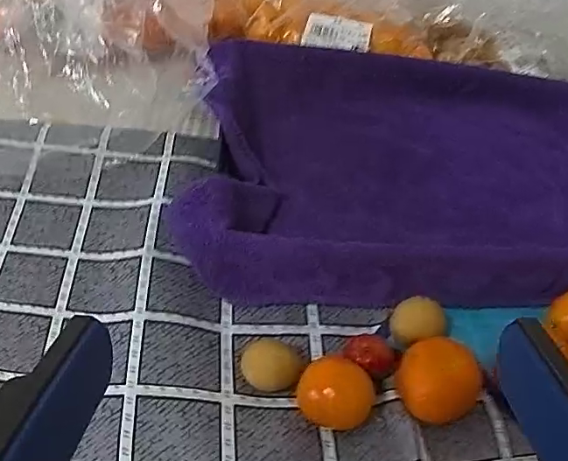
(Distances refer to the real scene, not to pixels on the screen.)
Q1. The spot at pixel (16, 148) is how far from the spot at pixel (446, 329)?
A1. 27.5 cm

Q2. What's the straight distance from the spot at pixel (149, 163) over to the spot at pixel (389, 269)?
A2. 16.3 cm

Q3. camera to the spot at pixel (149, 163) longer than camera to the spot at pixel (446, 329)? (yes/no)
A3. Yes

